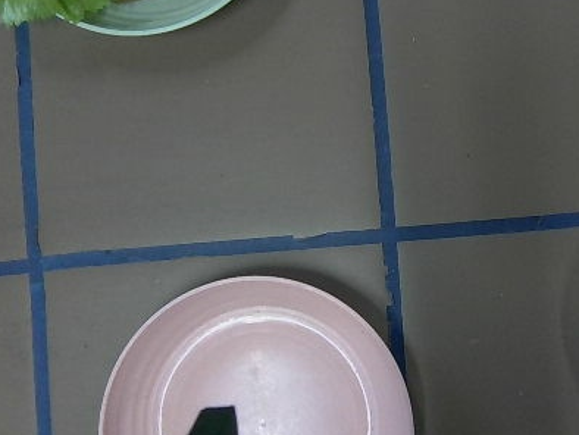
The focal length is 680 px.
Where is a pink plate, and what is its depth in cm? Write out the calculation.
Position in the image: (257, 400)
Edges: (103, 400), (409, 400)
Apparent span = 409 - 103 = 306 px
True span: about 19.9 cm
Depth = focal length * true span / apparent span = 680 * 19.9 / 306 = 44.2 cm
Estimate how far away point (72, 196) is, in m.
0.470
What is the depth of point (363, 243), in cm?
46.3
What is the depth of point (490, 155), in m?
0.462
